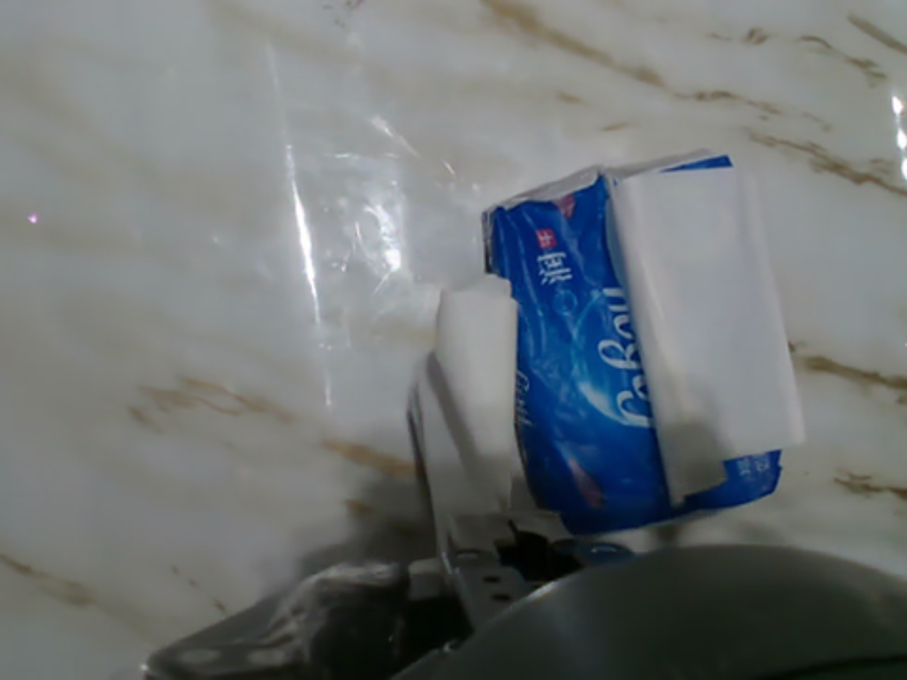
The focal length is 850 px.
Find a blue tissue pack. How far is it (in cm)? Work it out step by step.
Position in the image: (586, 435)
Edges: (494, 206), (679, 514)
Size in pixels = sqrt((679 - 494)^2 + (514 - 206)^2) = 359 px
Physical size: about 14.4 cm
Distance from the camera = focal length * physical size / size in pixels = 850 * 14.4 / 359 = 34.1 cm
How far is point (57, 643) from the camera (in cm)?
38.8
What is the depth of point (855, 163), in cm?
38.8
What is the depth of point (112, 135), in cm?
39.0
